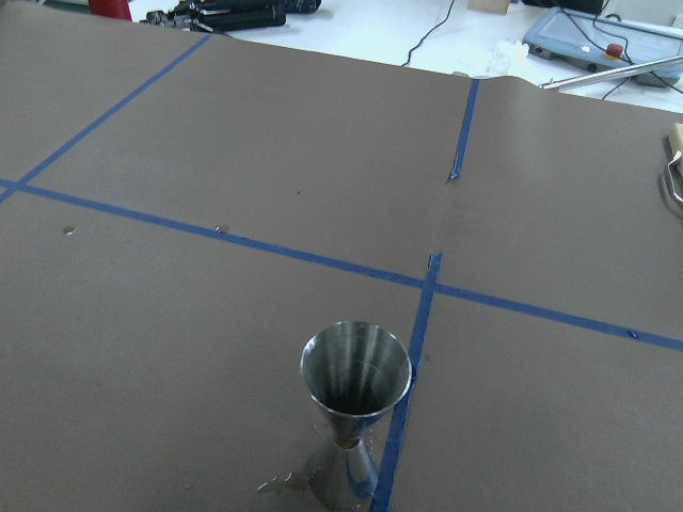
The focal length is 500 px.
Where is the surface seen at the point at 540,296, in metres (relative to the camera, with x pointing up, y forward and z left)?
(-0.030, 0.405, -0.162)

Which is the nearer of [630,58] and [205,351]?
[205,351]

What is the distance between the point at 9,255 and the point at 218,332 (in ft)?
0.663

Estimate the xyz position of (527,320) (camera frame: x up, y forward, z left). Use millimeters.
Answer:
(-48, 386, -144)

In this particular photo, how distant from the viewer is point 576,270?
42.8cm

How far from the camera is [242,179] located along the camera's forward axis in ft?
1.645

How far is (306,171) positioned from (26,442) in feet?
1.097

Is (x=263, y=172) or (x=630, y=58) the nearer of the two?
(x=263, y=172)

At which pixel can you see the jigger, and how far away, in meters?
(354, 419), 0.202 meters

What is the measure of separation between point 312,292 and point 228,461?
14.4cm

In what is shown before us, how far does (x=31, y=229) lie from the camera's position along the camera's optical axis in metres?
0.438

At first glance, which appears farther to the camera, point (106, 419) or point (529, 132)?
point (529, 132)

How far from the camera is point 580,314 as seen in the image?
0.393m

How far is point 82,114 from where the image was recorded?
580mm

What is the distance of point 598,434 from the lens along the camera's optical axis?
0.320m

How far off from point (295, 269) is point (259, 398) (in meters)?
0.121

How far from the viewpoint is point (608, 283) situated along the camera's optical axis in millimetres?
419

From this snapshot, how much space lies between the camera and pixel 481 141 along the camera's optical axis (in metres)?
0.572
